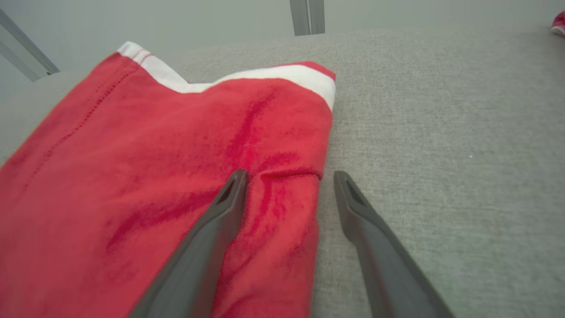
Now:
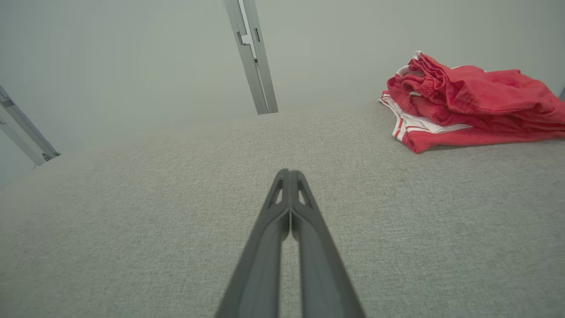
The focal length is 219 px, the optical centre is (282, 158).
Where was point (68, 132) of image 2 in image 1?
[66, 48]
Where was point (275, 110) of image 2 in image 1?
[321, 29]
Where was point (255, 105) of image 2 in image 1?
[293, 22]
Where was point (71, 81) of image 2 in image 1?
out of view
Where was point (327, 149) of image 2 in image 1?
[483, 140]
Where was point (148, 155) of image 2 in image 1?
hidden
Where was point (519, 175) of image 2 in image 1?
out of view
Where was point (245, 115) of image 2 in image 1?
[278, 37]
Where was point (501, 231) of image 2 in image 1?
out of view
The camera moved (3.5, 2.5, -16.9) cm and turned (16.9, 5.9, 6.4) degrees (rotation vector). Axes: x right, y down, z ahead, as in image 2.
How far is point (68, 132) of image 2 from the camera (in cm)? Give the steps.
Same point in image 1: (66, 48)
Lens distortion: too large to triangulate
Depth by eye ≈ 88.0 cm
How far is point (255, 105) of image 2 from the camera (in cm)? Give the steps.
Same point in image 1: (293, 22)
Lens distortion: small
Without the rotation = (293, 22) rotated by (-16.9, -5.9, -6.4) degrees = (260, 100)
Parallax in x = 260 − 255 = 5 px, too small to triangulate
Depth by eye ≈ 76.3 cm
